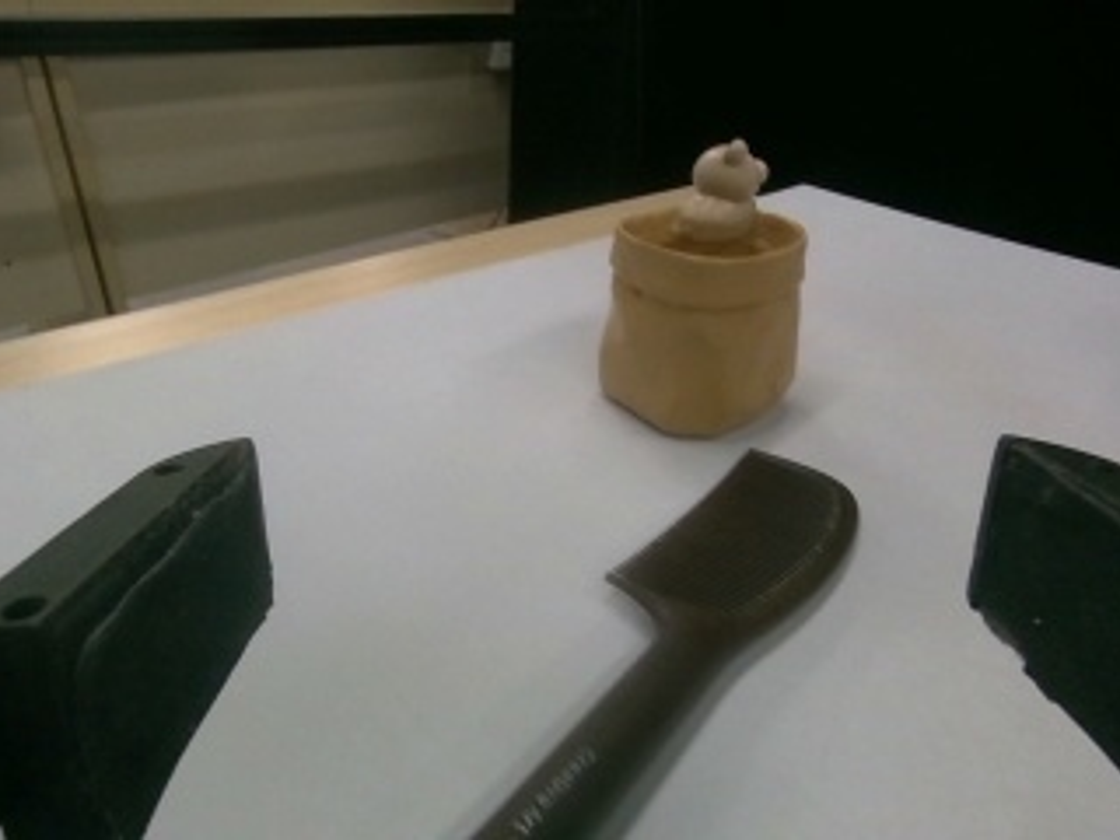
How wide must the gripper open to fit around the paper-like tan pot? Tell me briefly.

I'd estimate 3 in.

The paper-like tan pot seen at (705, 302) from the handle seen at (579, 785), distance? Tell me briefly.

They're about 7 in apart.

